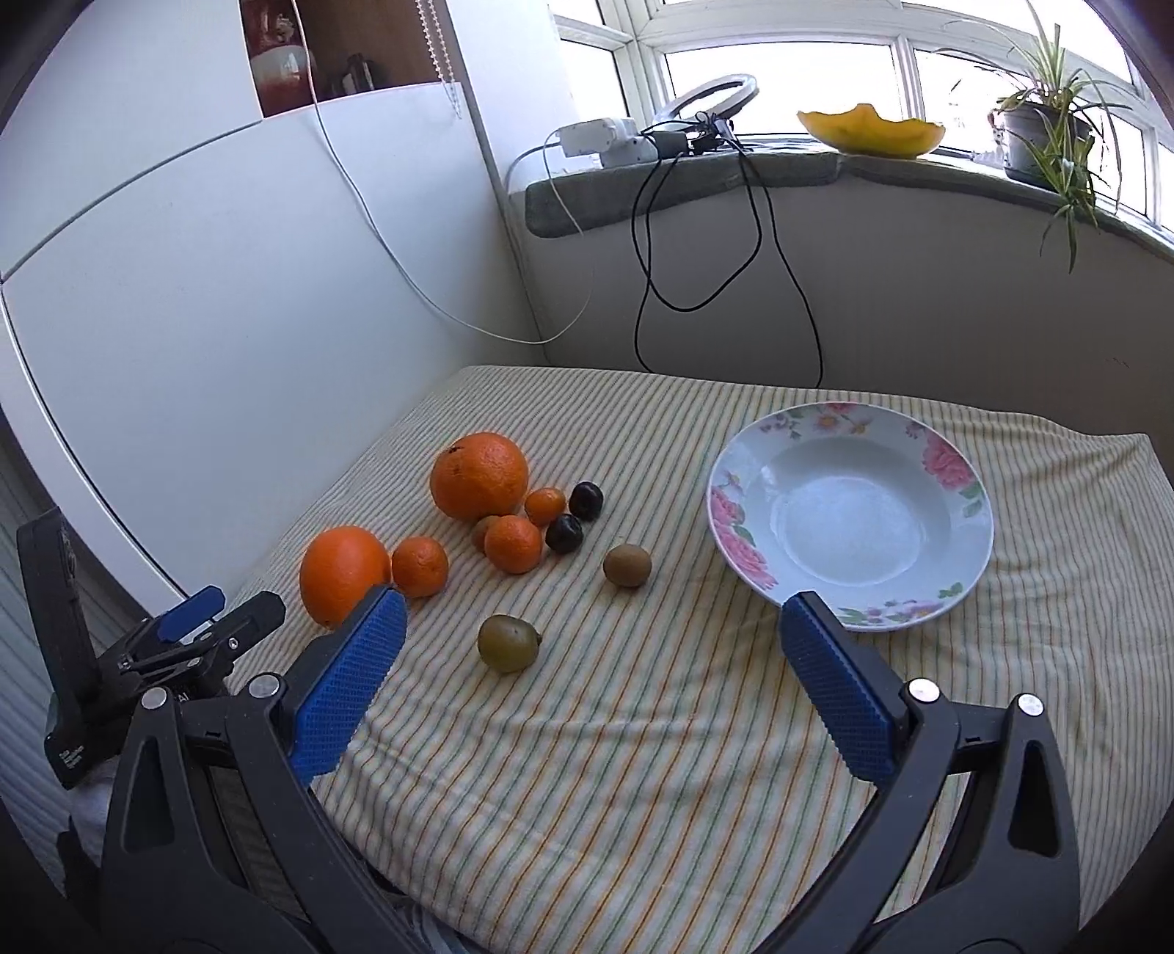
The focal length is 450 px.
If the robot grabbed at the view's centre and missed the flowered glossy plate at (x=853, y=505), on which side of the flowered glossy plate at (x=853, y=505) did that attempt land, right or left?
left

To set a sponge in the same half of the image as the part of the flowered glossy plate at (x=853, y=505), should the robot put it in the left or right half?
right

Where would you grab the yellow bowl at (x=858, y=130), its right or left side, to pull it in toward the middle of the image?
left

Which side of centre would the yellow bowl at (x=858, y=130) appear on in a copy of this photo wrongly mirrored left-to-right once, right or left?
left

